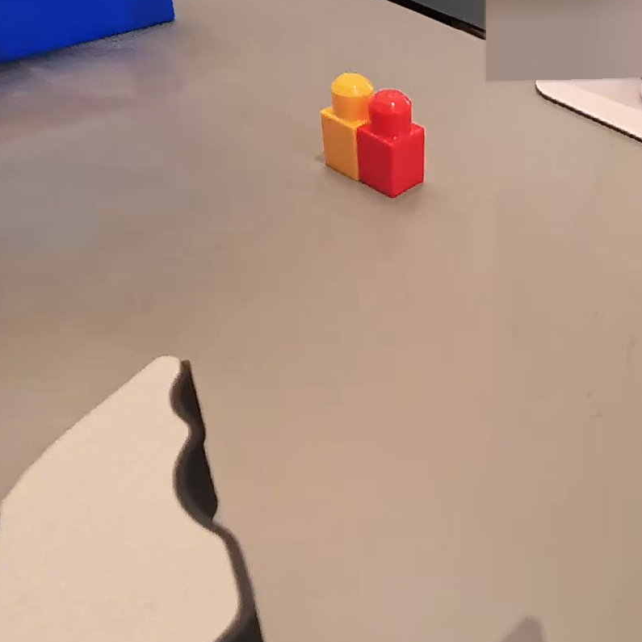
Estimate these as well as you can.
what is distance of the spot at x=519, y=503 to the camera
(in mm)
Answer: 264 millimetres
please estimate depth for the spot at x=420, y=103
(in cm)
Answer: 53.8 centimetres
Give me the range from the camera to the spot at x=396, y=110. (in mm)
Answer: 414 millimetres
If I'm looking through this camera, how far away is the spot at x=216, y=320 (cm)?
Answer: 37.1 centimetres
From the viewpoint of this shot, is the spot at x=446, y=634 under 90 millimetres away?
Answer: no
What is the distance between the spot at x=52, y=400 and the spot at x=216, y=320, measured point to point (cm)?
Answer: 8.5 centimetres
